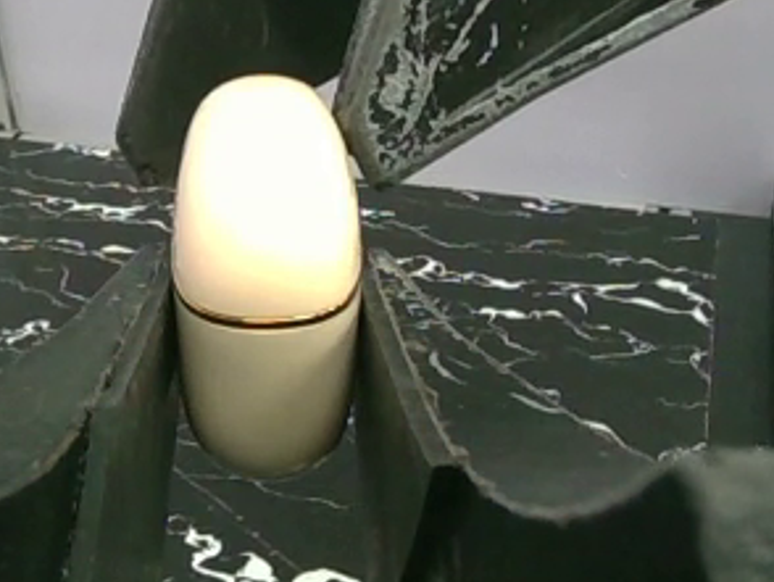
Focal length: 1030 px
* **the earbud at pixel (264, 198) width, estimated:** 0.8 inches
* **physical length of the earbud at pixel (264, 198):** 1.9 inches
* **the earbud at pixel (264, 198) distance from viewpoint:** 4.6 inches
